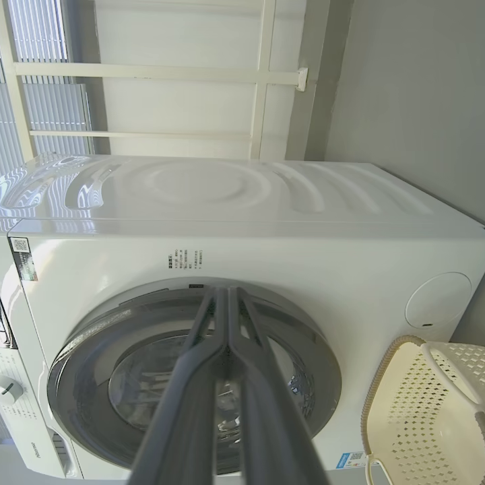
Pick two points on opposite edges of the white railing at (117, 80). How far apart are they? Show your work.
Physical span: about 96.6 cm
Endpoints: (5, 80), (306, 80)
Span in the image = 306 - 5 = 301 px
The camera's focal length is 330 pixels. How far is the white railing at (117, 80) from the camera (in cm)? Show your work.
Distance from the camera = focal length * physical span / span in the image = 330 * 96.6 / 301 = 105.9 cm
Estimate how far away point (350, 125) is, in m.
0.94
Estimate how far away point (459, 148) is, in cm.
55.1
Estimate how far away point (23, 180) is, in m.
0.57
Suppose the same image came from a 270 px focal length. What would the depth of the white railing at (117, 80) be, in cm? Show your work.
Distance from the camera = focal length * physical span / span in the image = 270 * 96.6 / 301 = 86.7 cm
